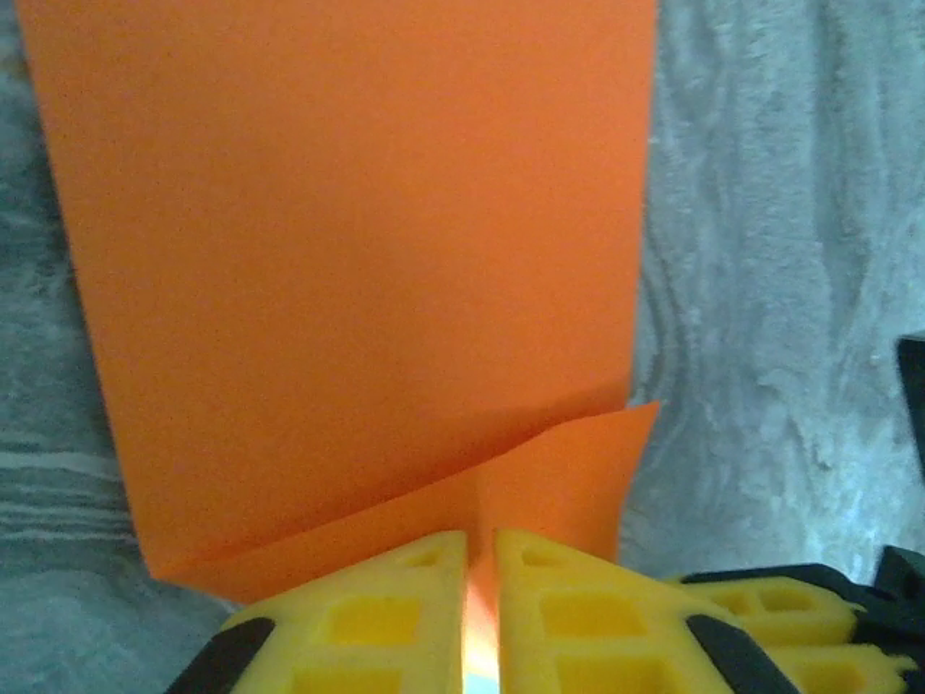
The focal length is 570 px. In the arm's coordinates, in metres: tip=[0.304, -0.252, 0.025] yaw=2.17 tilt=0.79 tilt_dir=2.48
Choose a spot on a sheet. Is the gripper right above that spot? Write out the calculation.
Sheet: at (349, 260)
Going straight down, the gripper lands at: (451, 545)
Gap right in the picture ≈ -0.018 m
Gap up in the picture ≈ 0.050 m
Picture right, in the arm's axes = (cos(yaw), sin(yaw)) = (cos(2.17), sin(2.17)) = (-0.564, 0.826)
Picture up, in the arm's axes = (-sin(yaw), cos(yaw)) = (-0.826, -0.564)
Move = gap right × picture right + gap up × picture up = -0.018 × (-0.564, 0.826) + 0.050 × (-0.826, -0.564) = (-0.031, -0.043) m
Target = tip + move = (0.304, -0.252) + (-0.031, -0.043) = (0.273, -0.295) m
Length of the move = √((-0.031)² + (-0.043)²) = 0.053 m
Lined up (within 0.02 m)? 0.053 ≥ 0.02, so no
